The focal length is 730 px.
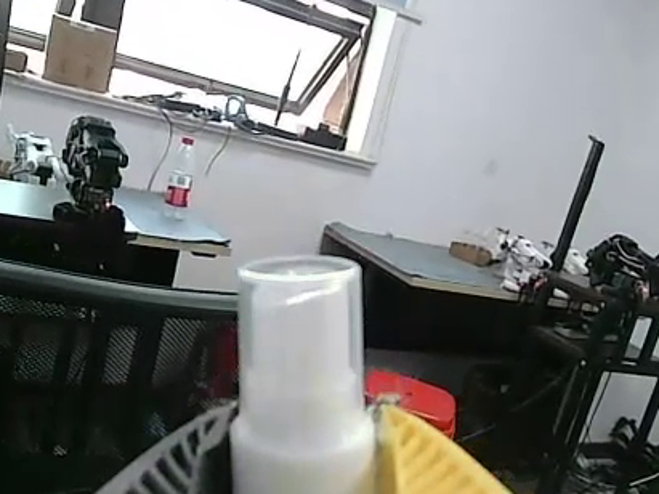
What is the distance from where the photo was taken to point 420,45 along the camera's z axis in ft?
8.651

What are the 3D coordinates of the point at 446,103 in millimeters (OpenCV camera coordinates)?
(438, -537, 2752)

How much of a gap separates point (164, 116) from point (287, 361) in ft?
7.498

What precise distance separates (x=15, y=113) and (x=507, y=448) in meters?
1.806

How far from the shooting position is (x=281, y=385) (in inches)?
4.43

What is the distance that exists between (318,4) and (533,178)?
45.72 inches

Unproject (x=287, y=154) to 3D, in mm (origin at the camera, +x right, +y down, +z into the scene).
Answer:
(-145, -320, 2521)

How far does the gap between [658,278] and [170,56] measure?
1651mm

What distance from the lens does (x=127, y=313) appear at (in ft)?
2.188

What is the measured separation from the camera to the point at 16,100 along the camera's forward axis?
209.5 centimetres

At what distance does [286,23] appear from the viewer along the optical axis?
2.452 metres

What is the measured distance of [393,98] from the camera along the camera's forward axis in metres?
2.646

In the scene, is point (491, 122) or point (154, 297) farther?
point (491, 122)

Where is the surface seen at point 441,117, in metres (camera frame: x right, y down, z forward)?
(0.422, -0.485, 2.760)

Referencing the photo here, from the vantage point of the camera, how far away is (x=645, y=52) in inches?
119.62

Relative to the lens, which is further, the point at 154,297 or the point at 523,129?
the point at 523,129

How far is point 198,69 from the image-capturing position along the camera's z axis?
2380 mm

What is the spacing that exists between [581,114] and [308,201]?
1245mm

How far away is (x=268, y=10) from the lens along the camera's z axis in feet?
7.906

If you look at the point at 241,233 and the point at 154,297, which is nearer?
the point at 154,297

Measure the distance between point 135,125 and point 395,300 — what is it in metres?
0.998
